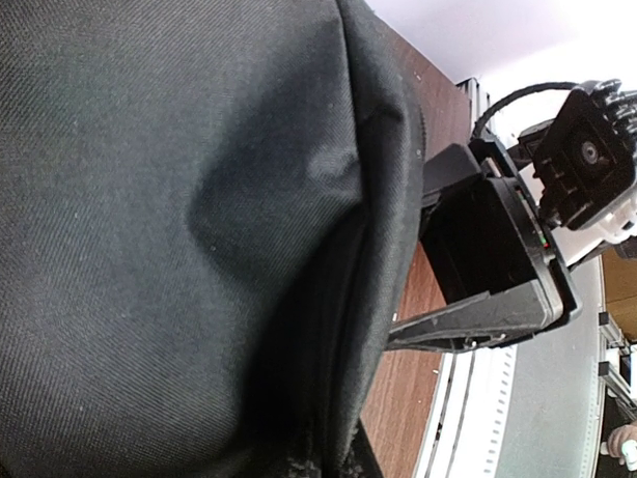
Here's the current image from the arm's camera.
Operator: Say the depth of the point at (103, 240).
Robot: 6.3 cm
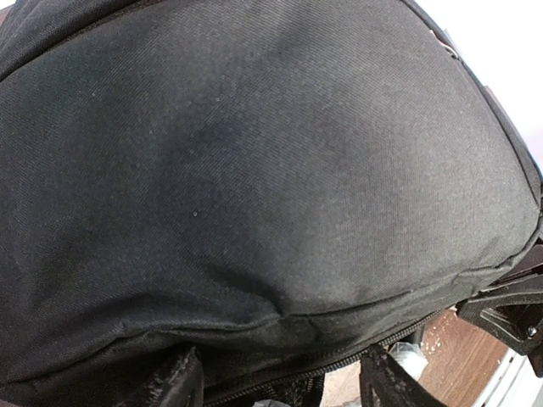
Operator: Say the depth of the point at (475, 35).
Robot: 45.7 cm
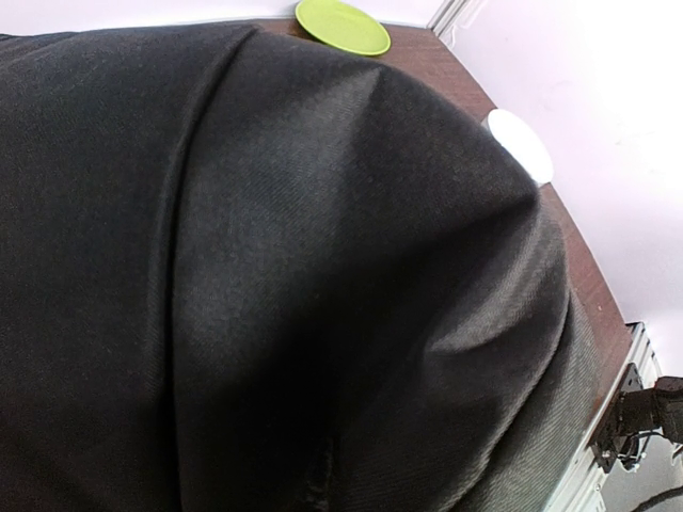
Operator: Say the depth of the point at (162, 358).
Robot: 7.7 cm
